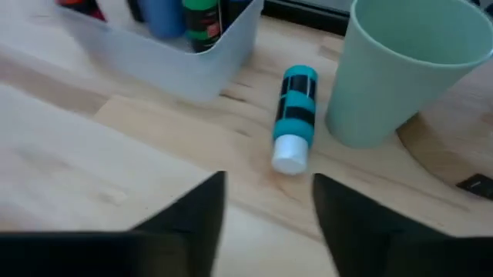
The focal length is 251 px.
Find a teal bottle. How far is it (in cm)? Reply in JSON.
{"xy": [295, 115], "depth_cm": 19.9}
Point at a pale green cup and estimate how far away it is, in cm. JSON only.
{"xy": [401, 69], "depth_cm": 14.0}
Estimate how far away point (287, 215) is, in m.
0.192
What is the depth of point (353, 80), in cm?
16.6
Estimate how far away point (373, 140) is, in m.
0.213
